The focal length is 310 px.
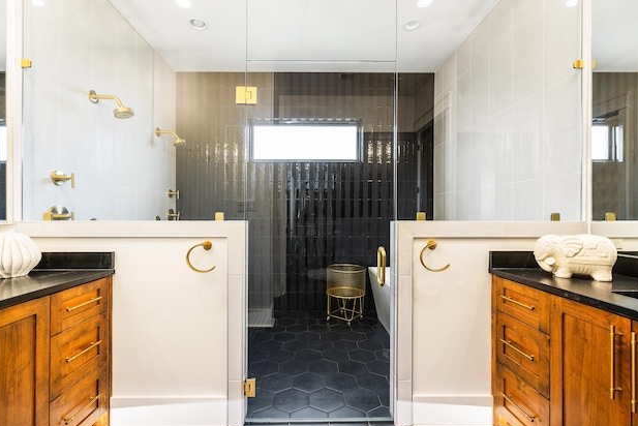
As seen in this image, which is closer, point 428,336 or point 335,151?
point 428,336

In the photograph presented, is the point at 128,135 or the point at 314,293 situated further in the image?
the point at 314,293

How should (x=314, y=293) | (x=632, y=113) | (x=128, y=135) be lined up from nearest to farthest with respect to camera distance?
(x=632, y=113) → (x=128, y=135) → (x=314, y=293)

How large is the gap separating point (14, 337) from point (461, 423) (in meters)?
2.01

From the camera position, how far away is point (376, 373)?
190cm

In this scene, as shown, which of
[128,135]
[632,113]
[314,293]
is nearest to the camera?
[632,113]

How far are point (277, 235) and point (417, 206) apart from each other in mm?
872

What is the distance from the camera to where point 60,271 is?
5.10 feet

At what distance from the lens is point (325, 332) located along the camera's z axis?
80.9 inches

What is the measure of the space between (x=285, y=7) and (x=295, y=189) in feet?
3.58

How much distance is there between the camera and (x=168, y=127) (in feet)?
5.72

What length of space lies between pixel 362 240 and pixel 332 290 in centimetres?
40

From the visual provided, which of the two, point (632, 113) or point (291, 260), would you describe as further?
point (291, 260)

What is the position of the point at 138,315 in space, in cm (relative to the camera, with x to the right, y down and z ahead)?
(-94, 54, 162)

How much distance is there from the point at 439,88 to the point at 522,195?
2.72 ft

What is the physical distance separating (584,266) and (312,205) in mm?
1423

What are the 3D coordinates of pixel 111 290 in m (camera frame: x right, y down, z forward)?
(-1.07, 0.40, 1.60)

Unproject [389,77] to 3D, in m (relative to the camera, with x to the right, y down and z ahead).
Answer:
(0.43, -0.84, 1.91)

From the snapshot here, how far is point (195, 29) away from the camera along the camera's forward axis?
1798 millimetres

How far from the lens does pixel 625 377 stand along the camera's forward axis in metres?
0.94

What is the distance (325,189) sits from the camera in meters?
2.05

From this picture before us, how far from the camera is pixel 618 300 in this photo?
40.1 inches

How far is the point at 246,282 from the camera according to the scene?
167cm
